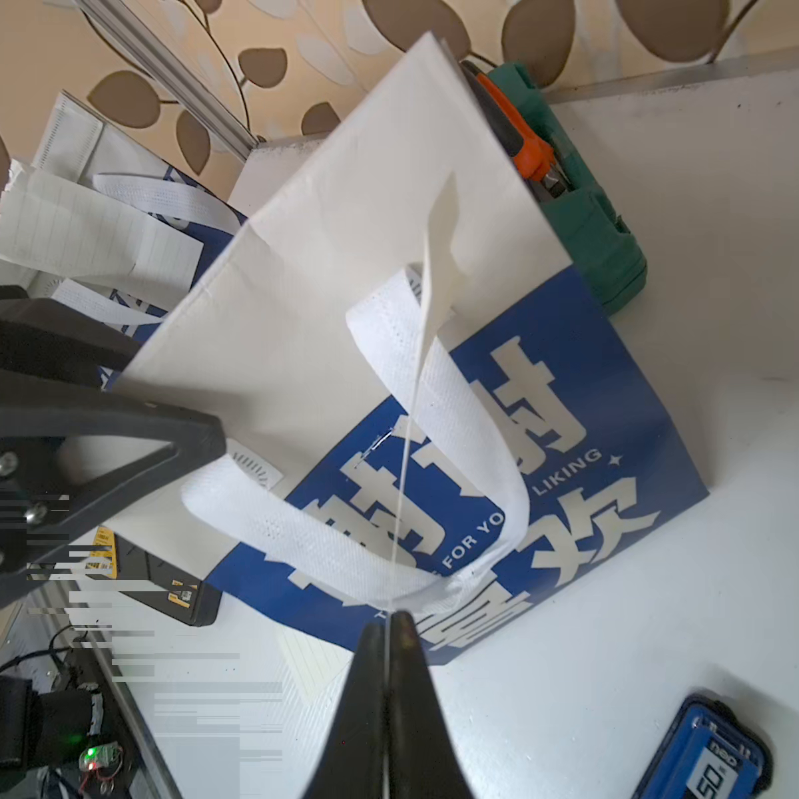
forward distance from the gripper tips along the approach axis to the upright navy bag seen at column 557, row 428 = 9.5cm
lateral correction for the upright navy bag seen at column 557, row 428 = Right
